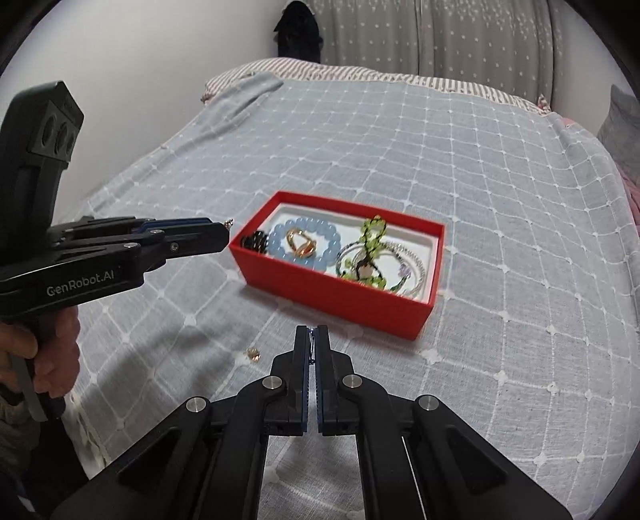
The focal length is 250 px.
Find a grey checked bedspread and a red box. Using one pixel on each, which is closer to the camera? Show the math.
Grey checked bedspread: pixel (521, 219), depth ≈ 29.0 cm
Red box: pixel (361, 304), depth ≈ 18.8 cm
Depths: 18.8 < 29.0
Closer to the camera: red box
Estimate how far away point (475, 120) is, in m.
0.478
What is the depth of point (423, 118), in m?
0.547
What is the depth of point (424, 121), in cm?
54.1
